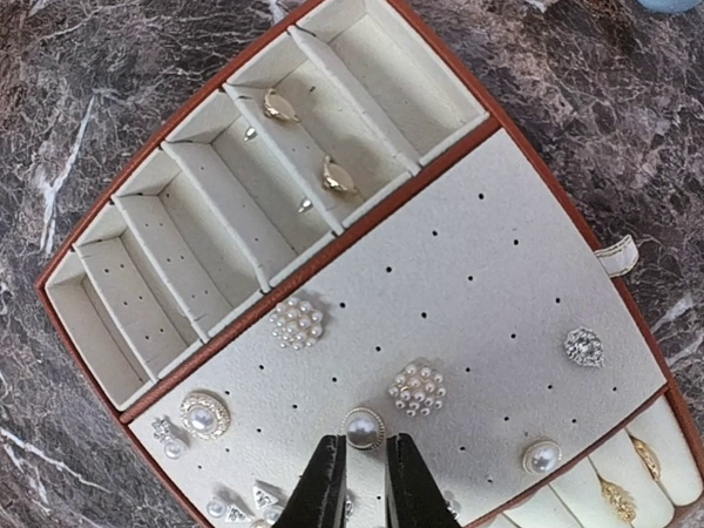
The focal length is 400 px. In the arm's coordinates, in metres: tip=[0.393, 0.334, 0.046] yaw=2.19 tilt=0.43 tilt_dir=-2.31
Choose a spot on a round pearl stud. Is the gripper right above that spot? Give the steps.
Round pearl stud: at (364, 428)
Spot straight below the gripper: (375, 405)
Offset right in the image ~ -0.001 m
Offset up in the image ~ 0.006 m, after correcting for the viewing angle (in raw pixels, the point is below the landing spot)
Image right, in the arm's axes = (cos(yaw), sin(yaw)) = (cos(2.19), sin(2.19)) = (-0.580, 0.814)
Image up, in the arm's axes = (-sin(yaw), cos(yaw)) = (-0.814, -0.580)
Move = offset right * image right + offset up * image up = -0.001 * (-0.580, 0.814) + 0.006 * (-0.814, -0.580) = (-0.004, -0.004) m
New position = tip + move = (0.393, 0.334) + (-0.004, -0.004) = (0.389, 0.330) m
Length of the move = sqrt((-0.004)**2 + (-0.004)**2) = 0.006 m
Lined up (within 0.02 m)? 0.006 < 0.02, so yes
